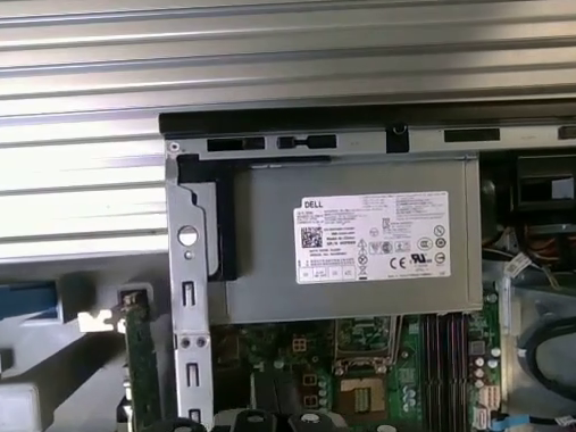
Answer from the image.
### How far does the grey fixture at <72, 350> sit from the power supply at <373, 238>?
~222mm

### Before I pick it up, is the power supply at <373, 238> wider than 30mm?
yes

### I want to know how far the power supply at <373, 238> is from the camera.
~223mm

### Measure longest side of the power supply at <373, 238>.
~121mm

